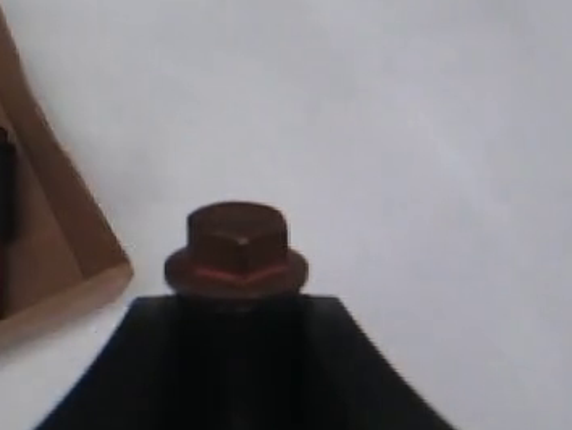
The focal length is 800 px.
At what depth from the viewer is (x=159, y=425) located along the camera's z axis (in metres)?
0.09

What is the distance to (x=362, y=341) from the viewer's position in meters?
0.10

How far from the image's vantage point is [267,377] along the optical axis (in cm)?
10.4

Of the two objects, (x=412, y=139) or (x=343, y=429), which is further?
(x=412, y=139)

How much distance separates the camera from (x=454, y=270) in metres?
0.39

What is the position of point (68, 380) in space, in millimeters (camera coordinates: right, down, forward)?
(-82, 62, 302)

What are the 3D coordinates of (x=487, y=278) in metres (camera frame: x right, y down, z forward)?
(0.096, 0.030, 0.398)

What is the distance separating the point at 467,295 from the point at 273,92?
13.3cm

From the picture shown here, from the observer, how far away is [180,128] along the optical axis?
1.170ft

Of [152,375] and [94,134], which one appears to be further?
[94,134]

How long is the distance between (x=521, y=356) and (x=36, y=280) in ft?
0.74

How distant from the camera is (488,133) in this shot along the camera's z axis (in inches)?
16.84

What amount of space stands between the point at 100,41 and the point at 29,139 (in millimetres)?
73

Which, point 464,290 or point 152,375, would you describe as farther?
point 464,290

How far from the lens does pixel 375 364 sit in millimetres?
97

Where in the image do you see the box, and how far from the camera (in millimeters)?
(58, 204), 306 millimeters

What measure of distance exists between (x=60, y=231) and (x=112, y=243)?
0.161ft

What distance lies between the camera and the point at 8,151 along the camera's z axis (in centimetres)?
30.0
